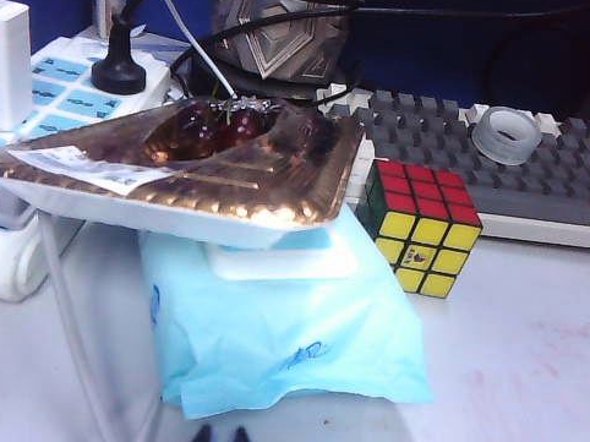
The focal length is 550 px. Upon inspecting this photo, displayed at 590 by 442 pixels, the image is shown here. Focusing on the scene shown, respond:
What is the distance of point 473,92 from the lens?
0.587 m

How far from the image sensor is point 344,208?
31.7cm

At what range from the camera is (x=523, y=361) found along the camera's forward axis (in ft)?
1.043

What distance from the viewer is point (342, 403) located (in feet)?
0.879

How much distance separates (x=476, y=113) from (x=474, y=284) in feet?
0.556

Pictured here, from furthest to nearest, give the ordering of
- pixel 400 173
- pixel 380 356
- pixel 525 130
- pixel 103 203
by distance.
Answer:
pixel 525 130, pixel 400 173, pixel 380 356, pixel 103 203

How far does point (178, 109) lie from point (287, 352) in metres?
0.163

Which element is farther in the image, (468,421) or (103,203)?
(468,421)

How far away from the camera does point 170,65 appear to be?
0.490 meters

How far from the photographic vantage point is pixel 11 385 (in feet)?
0.785

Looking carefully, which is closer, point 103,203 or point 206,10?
point 103,203

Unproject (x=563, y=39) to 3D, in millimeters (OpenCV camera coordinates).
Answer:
(259, -175, 544)

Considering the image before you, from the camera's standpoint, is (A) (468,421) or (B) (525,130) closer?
(A) (468,421)

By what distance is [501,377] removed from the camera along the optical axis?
0.305m

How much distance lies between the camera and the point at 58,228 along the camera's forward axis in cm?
29.1

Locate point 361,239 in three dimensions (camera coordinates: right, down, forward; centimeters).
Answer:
(3.5, 1.0, 29.4)

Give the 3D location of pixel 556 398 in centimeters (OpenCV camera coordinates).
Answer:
(13.7, 9.3, 30.1)

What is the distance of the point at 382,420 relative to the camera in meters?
0.266

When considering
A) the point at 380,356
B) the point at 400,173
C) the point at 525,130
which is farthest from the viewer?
the point at 525,130

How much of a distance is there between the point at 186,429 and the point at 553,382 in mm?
199

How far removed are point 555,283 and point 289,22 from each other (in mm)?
282

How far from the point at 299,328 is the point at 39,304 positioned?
136mm

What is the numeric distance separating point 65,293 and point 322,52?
0.318 metres
